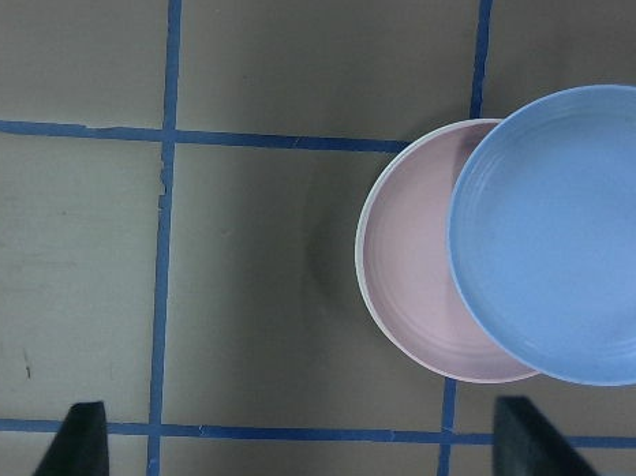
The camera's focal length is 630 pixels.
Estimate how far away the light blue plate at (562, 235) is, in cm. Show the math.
Actual size ≈ 20.5 cm
Opposite edges: (563, 92), (563, 378)
Size in pixels = 378 − 92 = 286 px
Distance from the camera = focal length × actual size ÷ size in pixels = 630 × 20.5 ÷ 286 = 45.2 cm
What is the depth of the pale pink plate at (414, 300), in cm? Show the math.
Actual size ≈ 19.0 cm
Opposite edges: (419, 140), (454, 377)
Size in pixels = √((454 − 419)² + (377 − 140)²) = 240 px
Distance from the camera = focal length × actual size ÷ size in pixels = 630 × 19.0 ÷ 240 = 49.9 cm
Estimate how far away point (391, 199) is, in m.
0.49
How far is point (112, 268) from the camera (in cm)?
50.4
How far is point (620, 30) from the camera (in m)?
0.50
